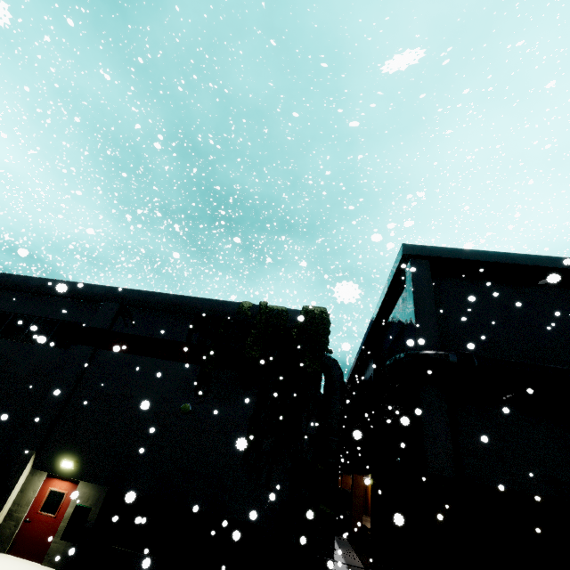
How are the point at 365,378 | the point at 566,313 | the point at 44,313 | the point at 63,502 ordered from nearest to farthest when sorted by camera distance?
the point at 63,502 < the point at 566,313 < the point at 44,313 < the point at 365,378

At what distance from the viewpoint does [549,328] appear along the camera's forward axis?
849 cm

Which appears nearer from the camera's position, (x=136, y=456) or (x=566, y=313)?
(x=136, y=456)

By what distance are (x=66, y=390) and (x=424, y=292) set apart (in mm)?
17517

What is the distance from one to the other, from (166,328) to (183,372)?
8.65 ft

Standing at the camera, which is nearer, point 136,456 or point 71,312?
point 136,456

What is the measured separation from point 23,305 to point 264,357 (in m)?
14.0

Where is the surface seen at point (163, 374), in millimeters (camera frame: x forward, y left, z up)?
(13133, 5602, -4125)

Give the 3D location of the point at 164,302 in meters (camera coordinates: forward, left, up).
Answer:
(15.07, 6.38, -0.92)

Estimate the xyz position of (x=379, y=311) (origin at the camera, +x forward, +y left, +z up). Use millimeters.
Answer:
(20875, -6947, -1924)

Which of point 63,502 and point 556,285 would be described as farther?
point 556,285

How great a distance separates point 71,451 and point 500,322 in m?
19.9

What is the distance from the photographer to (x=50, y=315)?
15320 millimetres

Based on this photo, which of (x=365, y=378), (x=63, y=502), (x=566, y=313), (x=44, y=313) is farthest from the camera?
(x=365, y=378)

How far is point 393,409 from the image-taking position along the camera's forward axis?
17.6 metres

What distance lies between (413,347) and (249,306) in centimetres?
814

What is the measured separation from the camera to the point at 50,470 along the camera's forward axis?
1128cm

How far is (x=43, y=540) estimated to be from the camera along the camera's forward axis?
33.2ft

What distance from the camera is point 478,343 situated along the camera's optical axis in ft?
43.8

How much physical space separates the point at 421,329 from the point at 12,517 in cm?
1797

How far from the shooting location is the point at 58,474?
441 inches

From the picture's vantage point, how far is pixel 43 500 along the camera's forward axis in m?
10.8

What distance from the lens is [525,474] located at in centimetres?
1053
